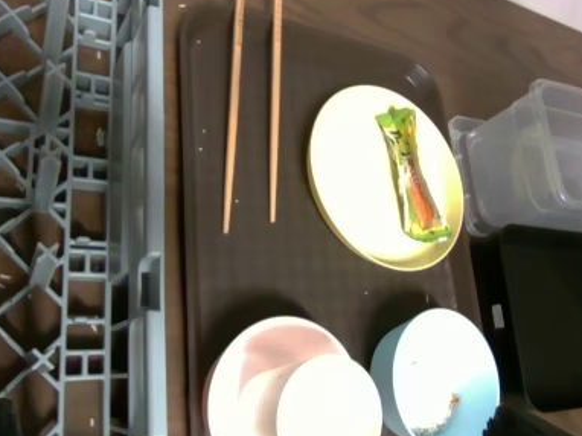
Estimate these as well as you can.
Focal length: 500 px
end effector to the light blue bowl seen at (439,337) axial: 0.291 m
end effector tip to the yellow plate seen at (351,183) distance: 0.395 m
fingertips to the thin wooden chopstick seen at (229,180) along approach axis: 0.320 m
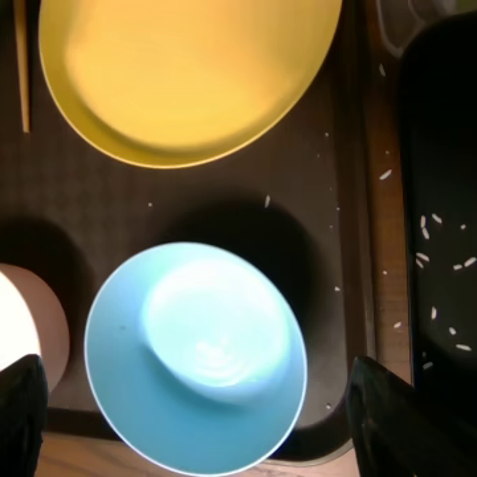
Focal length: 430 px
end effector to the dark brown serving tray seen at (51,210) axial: 0.208 m
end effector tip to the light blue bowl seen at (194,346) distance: 0.173 m
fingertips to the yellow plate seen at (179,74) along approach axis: 0.210 m
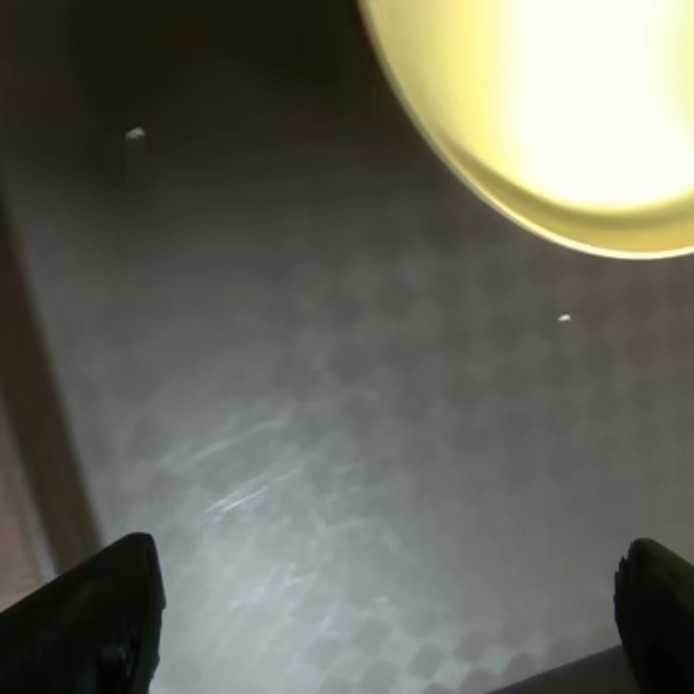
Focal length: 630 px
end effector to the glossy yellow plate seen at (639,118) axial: 0.147 m
